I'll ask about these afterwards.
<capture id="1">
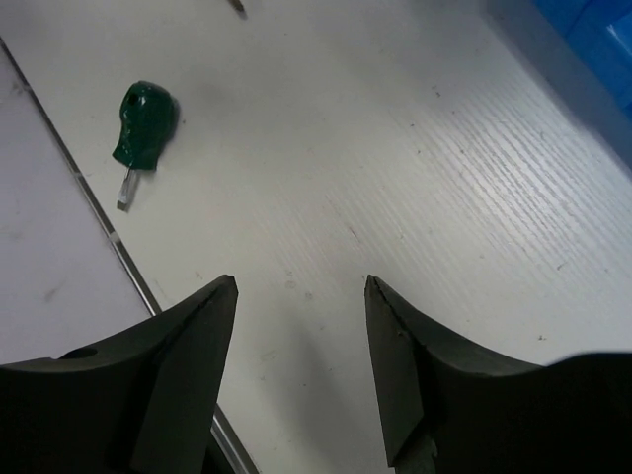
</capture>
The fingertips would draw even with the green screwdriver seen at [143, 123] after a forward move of 14.7 cm.
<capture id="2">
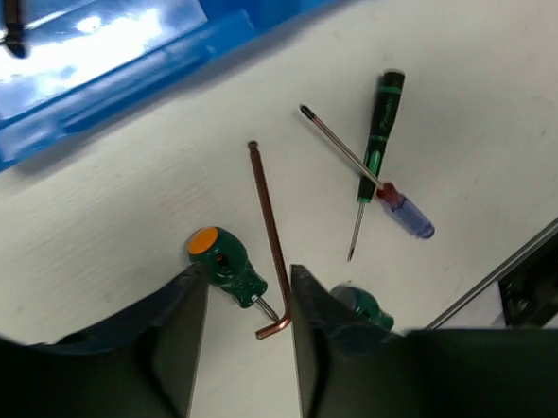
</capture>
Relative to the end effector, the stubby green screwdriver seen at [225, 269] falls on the left.
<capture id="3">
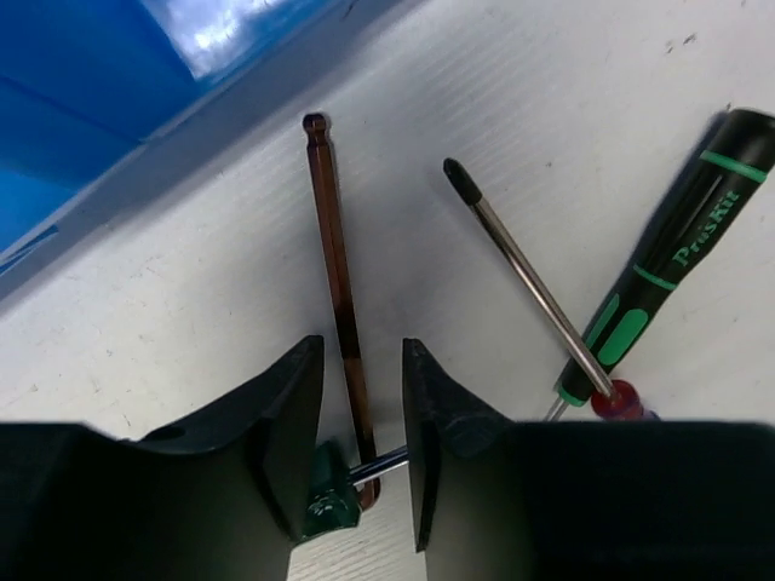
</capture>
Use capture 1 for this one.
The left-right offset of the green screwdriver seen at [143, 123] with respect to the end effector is 11.3 cm to the left.
